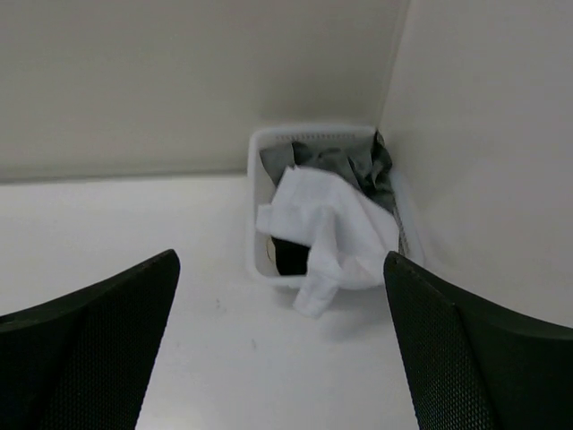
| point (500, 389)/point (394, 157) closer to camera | point (500, 389) |
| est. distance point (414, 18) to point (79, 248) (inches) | 26.8 |
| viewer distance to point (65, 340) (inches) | 3.0 |
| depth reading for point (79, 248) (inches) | 25.3 |
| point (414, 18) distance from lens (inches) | 19.6 |
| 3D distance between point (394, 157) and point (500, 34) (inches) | 12.5 |
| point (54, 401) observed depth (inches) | 2.9 |
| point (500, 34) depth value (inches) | 12.5 |
